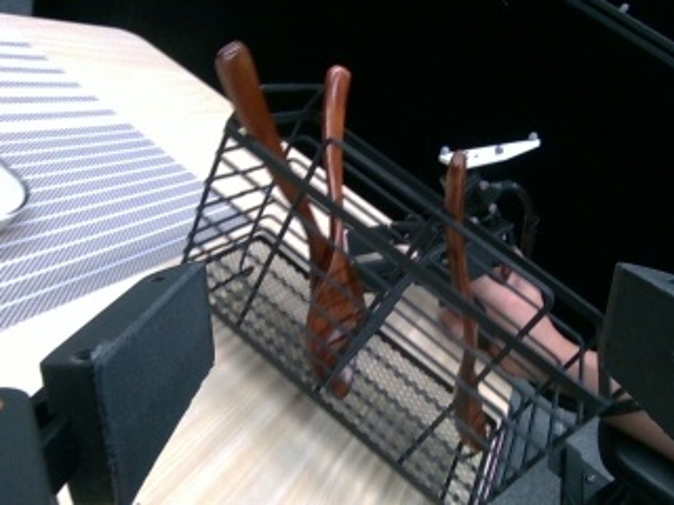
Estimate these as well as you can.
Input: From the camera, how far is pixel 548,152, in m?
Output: 1.173 m.
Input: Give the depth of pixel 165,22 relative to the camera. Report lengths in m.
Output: 1.550 m.
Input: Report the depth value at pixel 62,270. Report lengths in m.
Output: 0.264 m.
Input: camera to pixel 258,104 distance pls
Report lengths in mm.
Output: 199 mm.
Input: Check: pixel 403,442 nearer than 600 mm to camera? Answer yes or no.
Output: Yes.
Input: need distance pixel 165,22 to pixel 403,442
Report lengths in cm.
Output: 166.9 cm.
